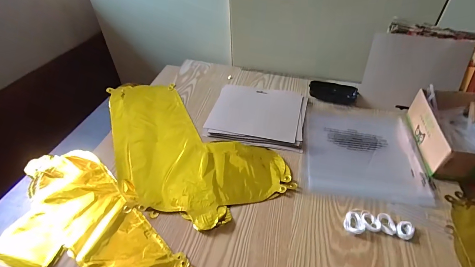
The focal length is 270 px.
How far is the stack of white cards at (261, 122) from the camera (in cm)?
59.7
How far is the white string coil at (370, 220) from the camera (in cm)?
41.1
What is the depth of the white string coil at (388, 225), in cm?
40.6
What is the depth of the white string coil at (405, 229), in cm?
39.9
